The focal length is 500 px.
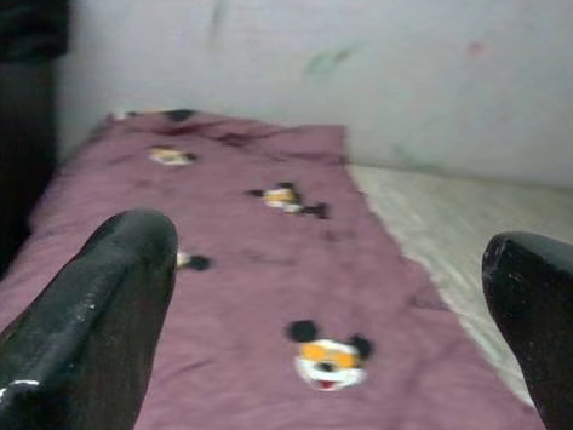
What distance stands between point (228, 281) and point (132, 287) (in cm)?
74.3

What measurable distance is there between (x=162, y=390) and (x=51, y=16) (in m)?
0.768

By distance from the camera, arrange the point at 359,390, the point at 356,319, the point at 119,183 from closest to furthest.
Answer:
the point at 359,390 → the point at 356,319 → the point at 119,183

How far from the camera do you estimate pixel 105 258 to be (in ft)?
0.254

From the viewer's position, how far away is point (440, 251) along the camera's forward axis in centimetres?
106.4

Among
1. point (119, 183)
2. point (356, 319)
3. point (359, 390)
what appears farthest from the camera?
point (119, 183)

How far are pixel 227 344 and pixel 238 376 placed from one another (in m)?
0.059

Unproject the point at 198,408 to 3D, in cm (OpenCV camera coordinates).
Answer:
(-10.3, 22.5, 57.5)

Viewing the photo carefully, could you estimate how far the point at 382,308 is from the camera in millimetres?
805

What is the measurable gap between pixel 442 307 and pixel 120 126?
0.940 meters

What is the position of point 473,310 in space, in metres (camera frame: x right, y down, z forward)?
(0.333, 0.171, 0.869)

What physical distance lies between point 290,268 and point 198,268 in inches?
6.30

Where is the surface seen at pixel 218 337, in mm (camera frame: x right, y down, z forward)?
(-95, 171, 693)

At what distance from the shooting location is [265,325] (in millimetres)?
732

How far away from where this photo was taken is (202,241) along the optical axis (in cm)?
90.5

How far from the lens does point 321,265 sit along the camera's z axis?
88.7cm

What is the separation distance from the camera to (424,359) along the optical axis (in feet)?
2.331

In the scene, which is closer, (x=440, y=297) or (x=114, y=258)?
(x=114, y=258)

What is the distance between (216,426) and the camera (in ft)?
1.822

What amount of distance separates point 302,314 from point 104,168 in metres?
0.586

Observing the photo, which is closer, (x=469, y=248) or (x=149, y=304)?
(x=149, y=304)

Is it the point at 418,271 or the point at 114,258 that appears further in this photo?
the point at 418,271

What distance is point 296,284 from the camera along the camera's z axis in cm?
83.6
